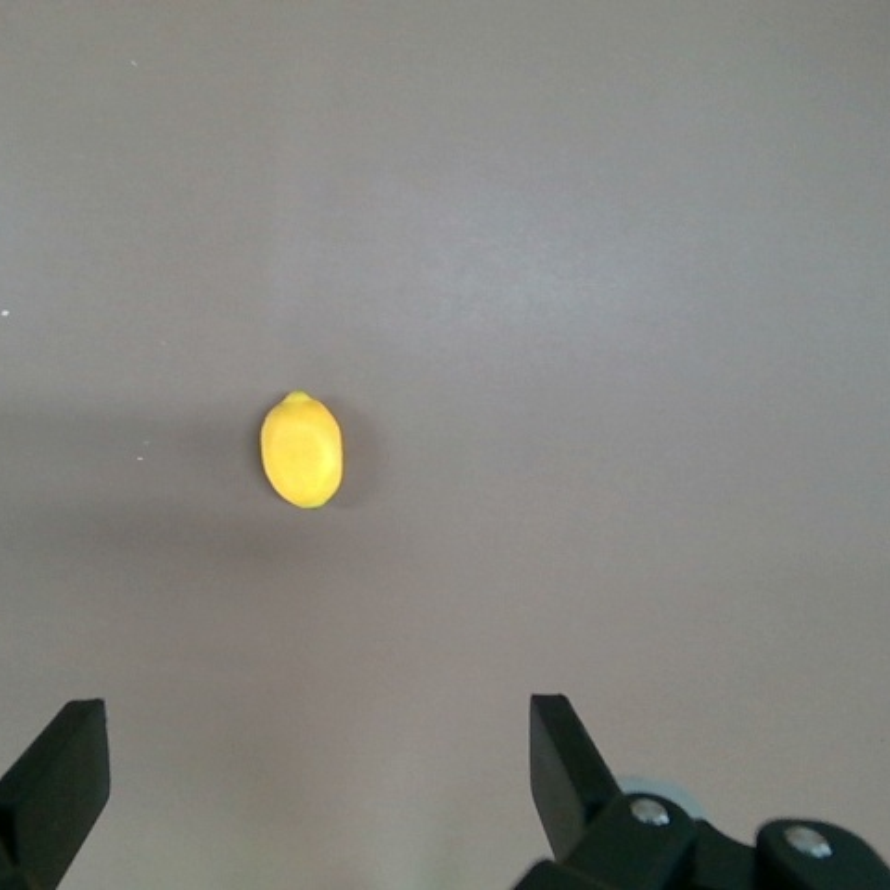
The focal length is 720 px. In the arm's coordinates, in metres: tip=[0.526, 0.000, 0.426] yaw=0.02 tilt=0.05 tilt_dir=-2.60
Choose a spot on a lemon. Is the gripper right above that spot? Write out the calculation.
Lemon: pixel (301, 434)
Spot straight below the gripper: (369, 448)
Error right in the picture ≈ -0.050 m
Error up in the picture ≈ 0.017 m
Picture right, in the arm's axes = (cos(yaw), sin(yaw)) = (cos(0.02), sin(0.02)) = (1.000, 0.020)
Picture up, in the arm's axes = (-sin(yaw), cos(yaw)) = (-0.020, 1.000)
Move = error right · picture right + error up · picture up = -0.050 · (1.000, 0.020) + 0.017 · (-0.020, 1.000) = (-0.050, 0.016) m
Target = tip + move = (0.526, 0.000) + (-0.050, 0.016) = (0.476, 0.016) m
Length of the move = √((-0.050)² + 0.016²) = 0.052 m
Lined up (within 0.02 m)? 0.052 ≥ 0.02, so no
